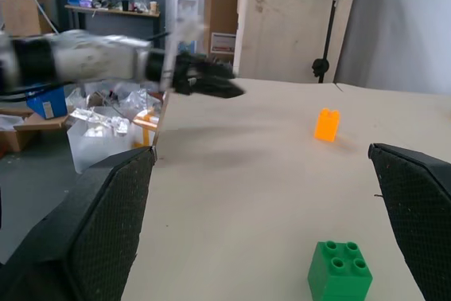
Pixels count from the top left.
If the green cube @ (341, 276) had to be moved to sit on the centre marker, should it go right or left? left
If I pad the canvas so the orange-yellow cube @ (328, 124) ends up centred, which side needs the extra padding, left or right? right
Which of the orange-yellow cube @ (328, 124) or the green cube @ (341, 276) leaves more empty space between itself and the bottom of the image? the orange-yellow cube
